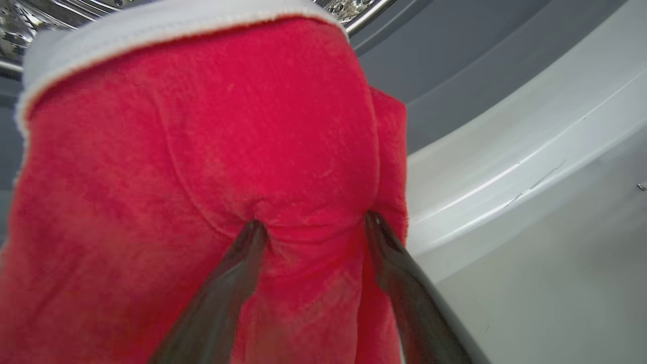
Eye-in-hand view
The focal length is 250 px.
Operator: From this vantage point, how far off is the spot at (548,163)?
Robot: Roughly 10.7 centimeters from the viewpoint.
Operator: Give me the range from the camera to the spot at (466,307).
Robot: Close to 39.3 centimeters.
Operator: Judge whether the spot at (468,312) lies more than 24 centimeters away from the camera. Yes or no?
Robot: yes
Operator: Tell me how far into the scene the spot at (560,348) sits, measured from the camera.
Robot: I'd say 37.8 centimeters.
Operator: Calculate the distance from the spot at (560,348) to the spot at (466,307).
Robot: The distance is about 17.5 centimeters.
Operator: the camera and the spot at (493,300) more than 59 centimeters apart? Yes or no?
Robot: no
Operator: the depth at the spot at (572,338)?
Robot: Depth: 39.6 centimeters.
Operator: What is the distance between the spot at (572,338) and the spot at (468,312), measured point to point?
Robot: Just about 21.1 centimeters.
